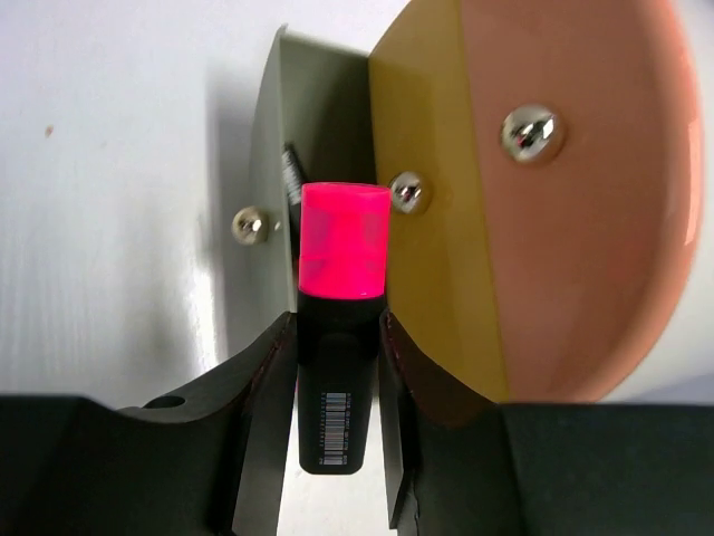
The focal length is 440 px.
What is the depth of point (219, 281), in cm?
30.3
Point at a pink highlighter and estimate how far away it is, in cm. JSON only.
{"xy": [346, 217], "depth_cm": 12.3}
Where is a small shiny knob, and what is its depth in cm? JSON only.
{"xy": [531, 131], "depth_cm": 15.6}
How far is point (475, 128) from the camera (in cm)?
19.1
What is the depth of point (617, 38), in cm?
14.2
